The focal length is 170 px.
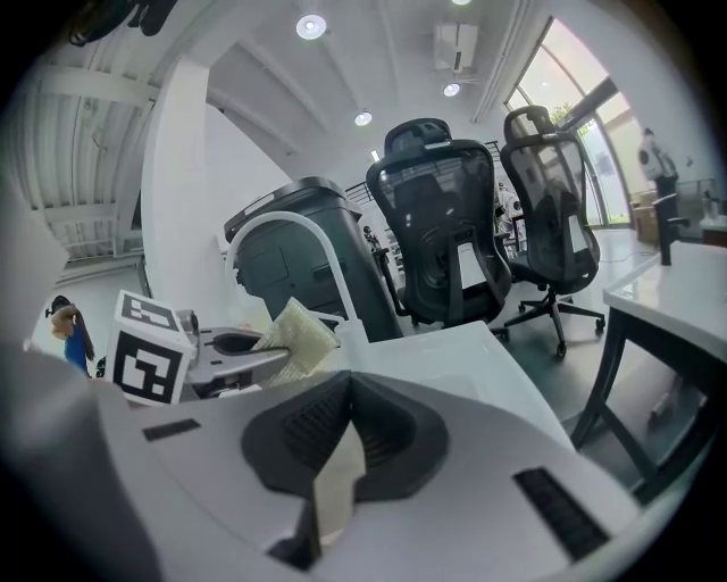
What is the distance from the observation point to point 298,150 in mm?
4141

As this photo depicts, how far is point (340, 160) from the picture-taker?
4.493 metres

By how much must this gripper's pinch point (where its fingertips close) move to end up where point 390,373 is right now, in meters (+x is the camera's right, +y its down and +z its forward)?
(0.070, 0.107, 0.199)

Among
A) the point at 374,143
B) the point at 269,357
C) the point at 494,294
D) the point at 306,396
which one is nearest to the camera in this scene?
the point at 306,396

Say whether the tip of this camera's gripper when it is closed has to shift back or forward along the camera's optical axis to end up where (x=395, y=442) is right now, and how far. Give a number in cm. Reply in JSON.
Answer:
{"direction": "back", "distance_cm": 4.0}

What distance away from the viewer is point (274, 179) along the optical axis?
7.450ft

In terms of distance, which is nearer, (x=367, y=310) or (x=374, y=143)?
(x=367, y=310)

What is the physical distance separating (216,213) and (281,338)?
190.4cm

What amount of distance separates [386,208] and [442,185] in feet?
0.744

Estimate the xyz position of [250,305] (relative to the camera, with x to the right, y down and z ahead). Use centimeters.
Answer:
(-25.7, 3.7, 37.5)

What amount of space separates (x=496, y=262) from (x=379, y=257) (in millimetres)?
544

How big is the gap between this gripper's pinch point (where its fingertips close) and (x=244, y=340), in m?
0.173

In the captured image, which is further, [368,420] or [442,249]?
[442,249]

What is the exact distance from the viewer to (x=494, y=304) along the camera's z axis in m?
0.561

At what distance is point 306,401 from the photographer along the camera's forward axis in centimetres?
6.9

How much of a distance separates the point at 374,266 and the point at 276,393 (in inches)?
23.91

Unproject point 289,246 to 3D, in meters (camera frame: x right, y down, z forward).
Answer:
(-0.239, -0.153, 0.571)

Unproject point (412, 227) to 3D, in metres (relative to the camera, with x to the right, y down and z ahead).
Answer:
(0.210, -0.233, 0.609)

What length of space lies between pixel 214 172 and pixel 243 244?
1715mm

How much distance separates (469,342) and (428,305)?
0.358 meters

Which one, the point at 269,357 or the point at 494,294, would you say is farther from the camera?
the point at 494,294

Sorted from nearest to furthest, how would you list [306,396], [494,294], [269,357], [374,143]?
[306,396] → [269,357] → [494,294] → [374,143]

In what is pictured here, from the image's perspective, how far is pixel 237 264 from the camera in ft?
2.092

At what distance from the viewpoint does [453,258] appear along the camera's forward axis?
565mm

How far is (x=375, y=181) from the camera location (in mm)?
539

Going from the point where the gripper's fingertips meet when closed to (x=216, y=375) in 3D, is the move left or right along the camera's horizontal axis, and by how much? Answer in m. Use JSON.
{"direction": "left", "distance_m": 0.123}

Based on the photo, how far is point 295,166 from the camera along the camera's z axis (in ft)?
14.501
